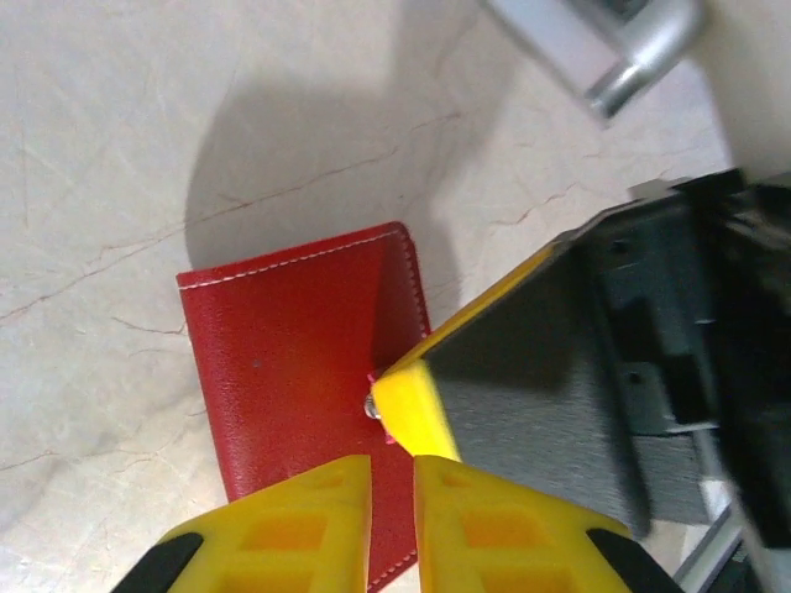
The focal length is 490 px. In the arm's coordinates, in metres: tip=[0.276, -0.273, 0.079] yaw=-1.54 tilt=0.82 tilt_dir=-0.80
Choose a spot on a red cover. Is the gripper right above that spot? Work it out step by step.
Red cover: pixel (284, 371)
Going straight down, the gripper lands at: (281, 438)
Error right in the image: about 0.001 m
Error up in the image: about 0.018 m
Image right, in the arm's axes = (cos(yaw), sin(yaw)) = (cos(-1.54), sin(-1.54)) = (0.031, -1.000)
Image up, in the arm's axes = (-sin(yaw), cos(yaw)) = (1.000, 0.031)
Move = error right * image right + error up * image up = 0.001 * (0.031, -1.000) + 0.018 * (1.000, 0.031) = (0.018, 0.000) m
New position = tip + move = (0.276, -0.273) + (0.018, 0.000) = (0.294, -0.273) m
Distance to move = sqrt(0.018^2 + 0.000^2) = 0.018 m
Lined up (within 0.02 m)? 0.018 < 0.02, so yes
